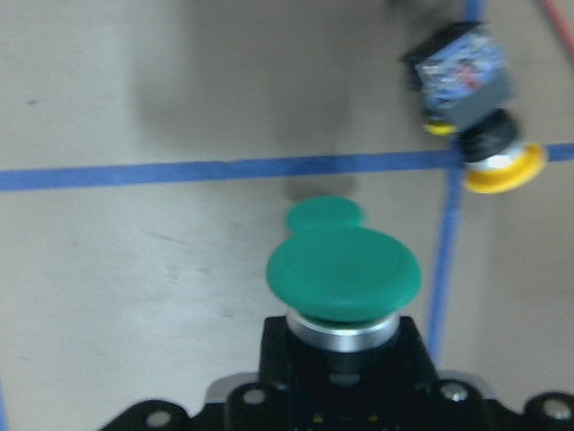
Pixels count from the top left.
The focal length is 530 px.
The width of the green-capped button at (342, 272) is 3.6 cm.
The camera sees the green-capped button at (342, 272) at a depth of 12.5 cm.
